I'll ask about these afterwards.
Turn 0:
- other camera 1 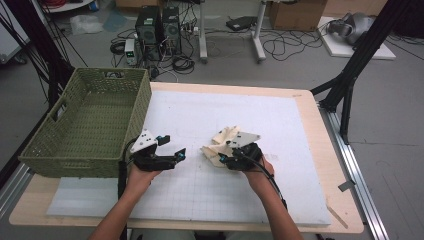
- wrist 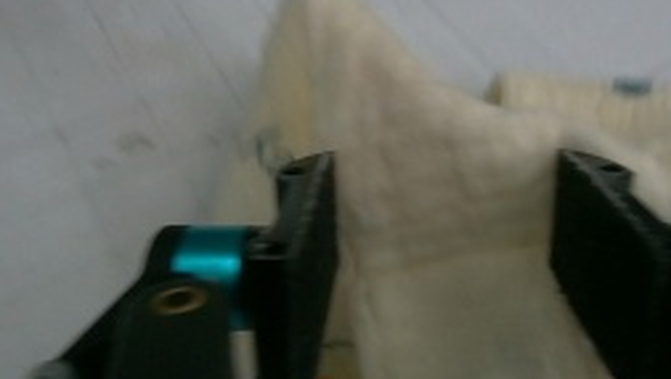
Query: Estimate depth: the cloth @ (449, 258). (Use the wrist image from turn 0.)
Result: Approximately 13.2 centimeters
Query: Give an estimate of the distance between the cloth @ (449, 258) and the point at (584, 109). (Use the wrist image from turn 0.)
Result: Approximately 8.7 centimeters
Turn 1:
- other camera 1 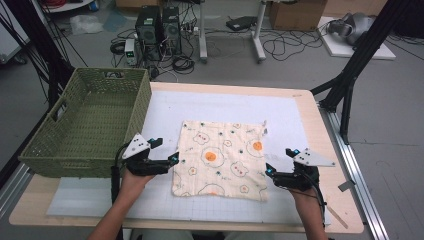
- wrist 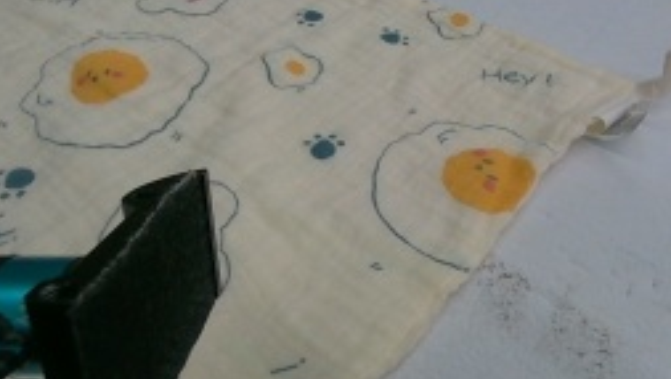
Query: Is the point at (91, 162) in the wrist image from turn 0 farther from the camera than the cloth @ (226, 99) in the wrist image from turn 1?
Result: No
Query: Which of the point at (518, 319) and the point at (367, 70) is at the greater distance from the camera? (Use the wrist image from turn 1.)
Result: The point at (367, 70)
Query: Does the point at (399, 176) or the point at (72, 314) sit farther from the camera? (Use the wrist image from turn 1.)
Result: The point at (399, 176)
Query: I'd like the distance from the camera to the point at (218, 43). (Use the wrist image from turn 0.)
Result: Approximately 18.5 centimeters
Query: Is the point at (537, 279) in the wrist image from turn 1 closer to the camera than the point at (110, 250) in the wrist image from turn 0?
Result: No
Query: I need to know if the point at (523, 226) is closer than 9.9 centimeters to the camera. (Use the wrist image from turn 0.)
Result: No
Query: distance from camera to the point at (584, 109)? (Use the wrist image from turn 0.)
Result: Approximately 18.3 centimeters
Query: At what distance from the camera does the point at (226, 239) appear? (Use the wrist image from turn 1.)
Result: Approximately 20.2 centimeters
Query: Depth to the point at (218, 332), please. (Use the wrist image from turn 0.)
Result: Approximately 6.3 centimeters
